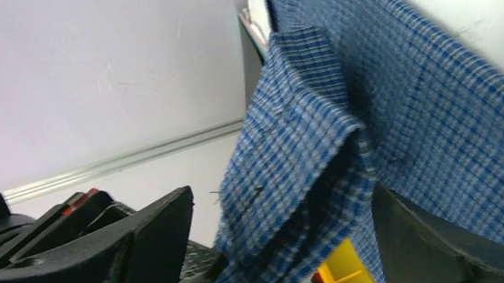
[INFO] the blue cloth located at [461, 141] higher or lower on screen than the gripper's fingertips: higher
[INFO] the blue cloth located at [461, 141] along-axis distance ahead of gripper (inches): 2.0
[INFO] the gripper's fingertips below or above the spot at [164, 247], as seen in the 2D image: above
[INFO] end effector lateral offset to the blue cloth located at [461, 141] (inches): 4.0 right
